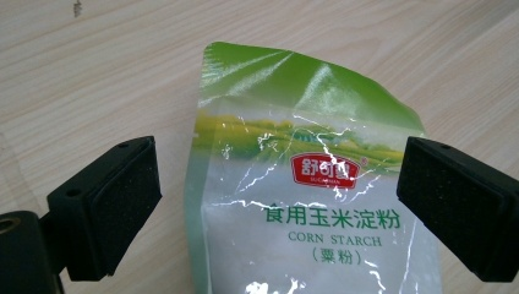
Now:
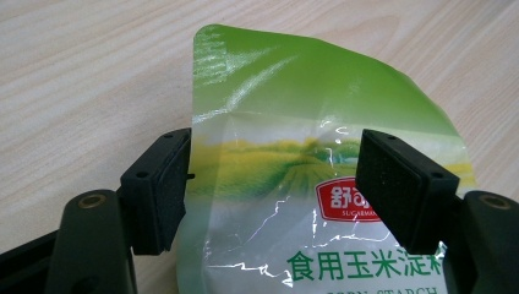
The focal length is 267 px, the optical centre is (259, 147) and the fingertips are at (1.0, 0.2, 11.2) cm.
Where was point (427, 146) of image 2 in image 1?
[389, 135]
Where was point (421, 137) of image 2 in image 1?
[385, 128]
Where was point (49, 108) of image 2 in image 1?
[114, 100]
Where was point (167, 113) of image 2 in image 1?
[189, 107]
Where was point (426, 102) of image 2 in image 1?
[395, 103]
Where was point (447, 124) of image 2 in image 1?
[413, 121]
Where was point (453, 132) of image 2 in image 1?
[418, 127]
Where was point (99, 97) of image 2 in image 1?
[146, 94]
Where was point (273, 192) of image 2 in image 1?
[256, 157]
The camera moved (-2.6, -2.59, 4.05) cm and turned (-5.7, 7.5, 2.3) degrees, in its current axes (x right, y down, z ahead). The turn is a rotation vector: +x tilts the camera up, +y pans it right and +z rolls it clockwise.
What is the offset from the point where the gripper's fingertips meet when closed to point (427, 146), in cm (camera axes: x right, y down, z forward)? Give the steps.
In image 1: (389, 135)
Lens distortion: small
Without the rotation = (389, 135) rotated by (5.7, -7.5, -2.3) degrees = (348, 105)
Shift in x = 348 − 427 = -79 px
Pixels from centre = 348 − 259 = 89 px
Depth = (focal length × move right − pixels from centre × move ahead) ÷ shift = (267 × (-2.6) − 89 × 4.05) ÷ (-79) = (-694.2 − 360.45) ÷ (-79) = -1054.65 ÷ (-79) = 13.4 cm
Right of the camera = (x − centre x) × depth ÷ focal length = (427 − 259) × 13.4 ÷ 267 = 8.4 cm
Down from the camera = (y − centre y) × depth ÷ focal length = (146 − 147) × 13.4 ÷ 267 = -0.1 cm
From the fingertips = (right, down, depth) − fingertips = (8.4, -0.1, 13.4) − (1.0, 0.2, 11.2) = (7.4, -0.3, 2.2) cm
Between the fingers? no
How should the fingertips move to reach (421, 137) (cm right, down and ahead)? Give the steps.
In image 1: (385, 128)
Lens distortion: small
Without the rotation = (385, 128) rotated by (5.7, -7.5, -2.3) degrees = (344, 98)
Shift in x = 344 − 421 = -77 px
Pixels from centre = 344 − 259 = 85 px
Depth = (focal length × move right − pixels from centre × move ahead) ÷ shift = (267 × (-2.6) − 85 × 4.05) ÷ (-77) = (-694.2 − 344.25) ÷ (-77) = -1038.45 ÷ (-77) = 13.5 cm
Right of the camera = (x − centre x) × depth ÷ focal length = (421 − 259) × 13.5 ÷ 267 = 8.2 cm
Down from the camera = (y − centre y) × depth ÷ focal length = (137 − 147) × 13.5 ÷ 267 = -0.5 cm
From the fingertips = (right, down, depth) − fingertips = (8.2, -0.5, 13.5) − (1.0, 0.2, 11.2) = (7.2, -0.7, 2.3) cm
Between the fingers? no
